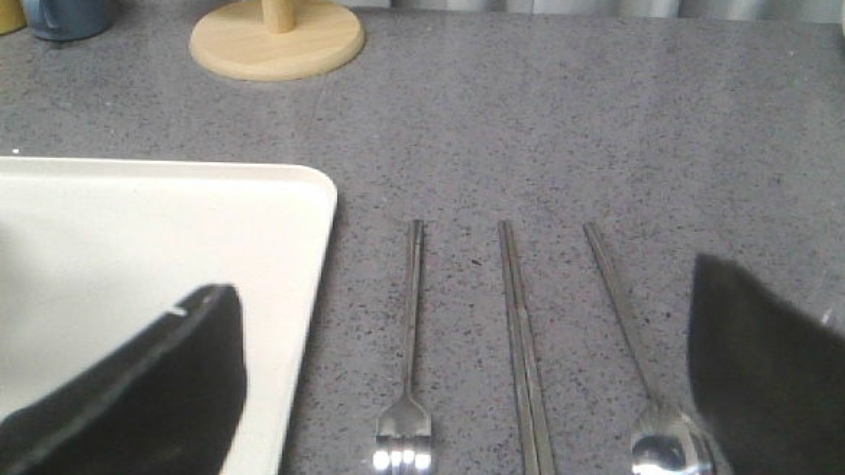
1. In the camera image, which one lacks the other on its right side: the spoon at <670, 452> or the fork at <402, 459>?
A) the fork
B) the spoon
B
2. If something were placed exactly halfway between the fork at <402, 459> and the spoon at <670, 452>, would it appear to the right of the fork at <402, 459>?
A) yes
B) no
A
